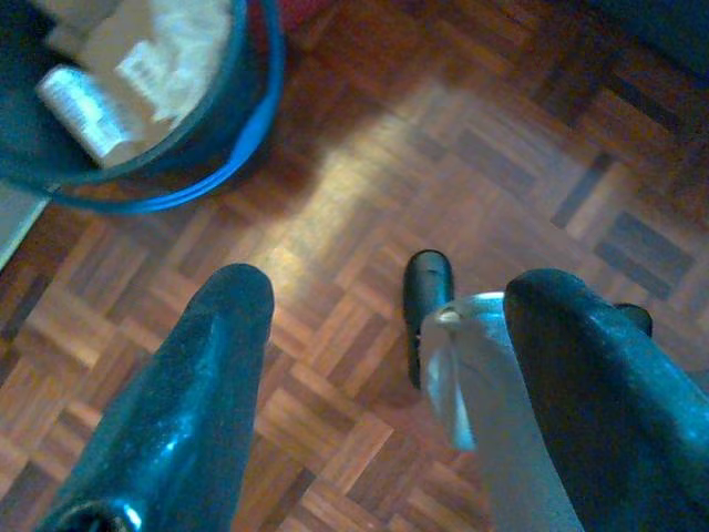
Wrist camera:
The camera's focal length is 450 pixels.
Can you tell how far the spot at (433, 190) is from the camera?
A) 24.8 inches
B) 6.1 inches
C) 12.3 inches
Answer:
A) 24.8 inches
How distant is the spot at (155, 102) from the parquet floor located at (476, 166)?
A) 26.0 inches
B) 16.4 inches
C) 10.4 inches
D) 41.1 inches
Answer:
B) 16.4 inches
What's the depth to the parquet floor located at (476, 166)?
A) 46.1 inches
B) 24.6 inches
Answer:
B) 24.6 inches
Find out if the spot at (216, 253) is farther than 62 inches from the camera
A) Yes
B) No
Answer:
B) No
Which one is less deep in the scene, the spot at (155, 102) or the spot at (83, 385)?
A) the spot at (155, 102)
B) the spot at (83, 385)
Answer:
A) the spot at (155, 102)
